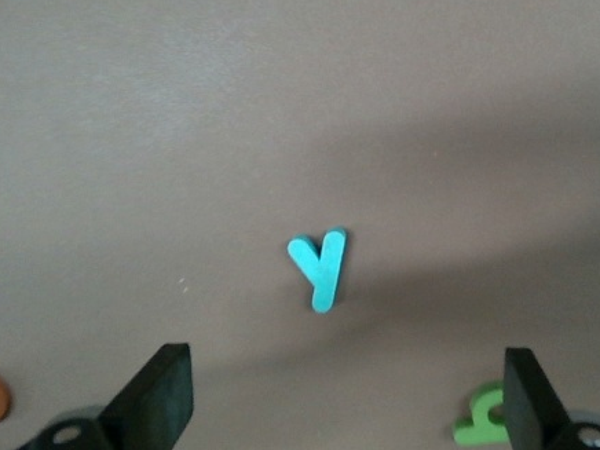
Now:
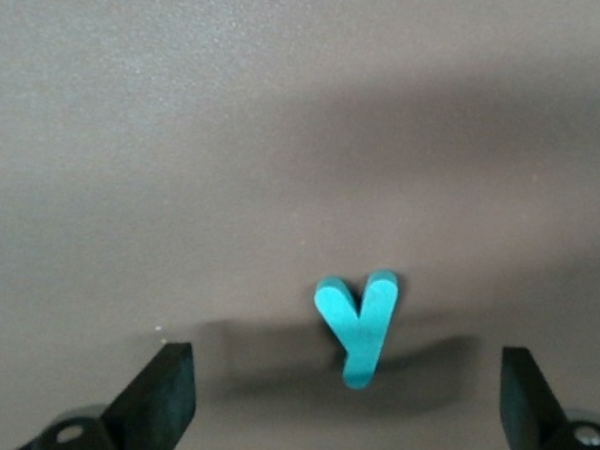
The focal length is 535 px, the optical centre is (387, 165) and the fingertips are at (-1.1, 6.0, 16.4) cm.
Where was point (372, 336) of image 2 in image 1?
[329, 274]
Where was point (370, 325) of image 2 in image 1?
[328, 266]
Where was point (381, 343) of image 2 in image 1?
[336, 279]
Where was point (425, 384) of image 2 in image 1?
[373, 309]
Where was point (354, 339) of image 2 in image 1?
[317, 277]
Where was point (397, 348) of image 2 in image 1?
[350, 284]
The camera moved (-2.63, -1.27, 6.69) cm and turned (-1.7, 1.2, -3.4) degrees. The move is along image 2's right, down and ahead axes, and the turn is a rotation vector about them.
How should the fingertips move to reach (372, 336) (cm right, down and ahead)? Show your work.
In image 1: (329, 274)
Lens distortion: small
Corrected for the turn = (329, 274) rotated by (1.7, -1.2, 3.4) degrees = (312, 254)
Disparity in y = 254 - 336 = -82 px
Pixels from centre = 254 - 165 = 89 px
Depth = (focal length * move down - pixels from centre * move ahead) / disparity = (535 * (-1.27) - 89 * 6.69) / (-82) = (-679.45 - 595.41) / (-82) = -1274.86 / (-82) = 15.5 cm
Right of the camera = (x - centre x) * depth / focal length = (372 - 387) * 15.5 / 535 = -0.4 cm
Down from the camera = (y - centre y) * depth / focal length = (336 - 165) * 15.5 / 535 = 5.0 cm
Offset = (right, down, depth) - fingertips = (-0.4, 5.0, 15.5) - (-1.1, 6.0, 16.4) = (0.7, -1.0, -0.9) cm
Between the fingers? maybe
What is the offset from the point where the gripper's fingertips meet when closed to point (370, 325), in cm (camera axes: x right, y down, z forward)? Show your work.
In image 1: (328, 266)
Lens distortion: small
Corrected for the turn = (328, 266) rotated by (1.7, -1.2, 3.4) degrees = (312, 246)
Disparity in y = 246 - 325 = -79 px
Pixels from centre = 246 - 165 = 81 px
Depth = (focal length * move down - pixels from centre * move ahead) / disparity = (535 * (-1.27) - 81 * 6.69) / (-79) = (-679.45 - 541.89) / (-79) = -1221.34 / (-79) = 15.5 cm
Right of the camera = (x - centre x) * depth / focal length = (370 - 387) * 15.5 / 535 = -0.5 cm
Down from the camera = (y - centre y) * depth / focal length = (325 - 165) * 15.5 / 535 = 4.6 cm
Offset = (right, down, depth) - fingertips = (-0.5, 4.6, 15.5) - (-1.1, 6.0, 16.4) = (0.6, -1.4, -0.9) cm
Between the fingers? maybe
